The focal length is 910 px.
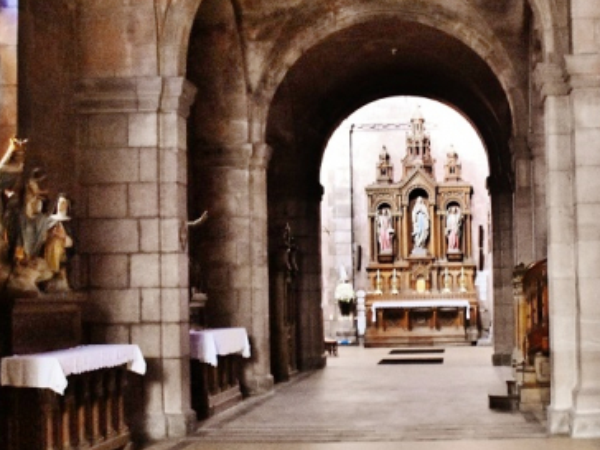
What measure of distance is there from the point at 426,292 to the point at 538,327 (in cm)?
1467

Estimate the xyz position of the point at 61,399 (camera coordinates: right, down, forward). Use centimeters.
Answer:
(-206, 153, 810)

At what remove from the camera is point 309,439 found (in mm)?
10110

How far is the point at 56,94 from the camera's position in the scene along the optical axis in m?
11.0

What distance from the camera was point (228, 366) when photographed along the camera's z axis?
1368cm

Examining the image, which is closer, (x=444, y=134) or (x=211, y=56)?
(x=211, y=56)

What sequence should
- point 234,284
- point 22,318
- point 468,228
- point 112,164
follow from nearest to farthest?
1. point 22,318
2. point 112,164
3. point 234,284
4. point 468,228

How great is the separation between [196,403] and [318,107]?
10284 mm

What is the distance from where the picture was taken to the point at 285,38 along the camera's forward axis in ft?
50.4

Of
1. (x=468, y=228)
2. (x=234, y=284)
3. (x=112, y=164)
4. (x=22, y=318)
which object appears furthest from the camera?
(x=468, y=228)

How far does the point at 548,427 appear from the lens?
33.1 ft

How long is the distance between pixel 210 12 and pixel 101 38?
13.5 feet

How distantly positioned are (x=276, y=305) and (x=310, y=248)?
3169mm

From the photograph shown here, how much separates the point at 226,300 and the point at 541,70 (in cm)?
650

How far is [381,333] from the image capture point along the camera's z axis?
87.0 feet

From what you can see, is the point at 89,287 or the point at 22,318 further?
the point at 89,287

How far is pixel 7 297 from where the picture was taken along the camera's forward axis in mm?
7981

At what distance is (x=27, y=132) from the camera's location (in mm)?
10509

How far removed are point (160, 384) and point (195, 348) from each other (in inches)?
50.9

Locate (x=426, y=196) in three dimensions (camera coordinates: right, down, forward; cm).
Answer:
(390, -87, 2793)

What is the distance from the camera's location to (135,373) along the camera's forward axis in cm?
1024

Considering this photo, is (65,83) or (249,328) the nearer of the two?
(65,83)

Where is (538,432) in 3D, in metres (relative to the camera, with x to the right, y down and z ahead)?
(2.68, 2.34, 9.93)
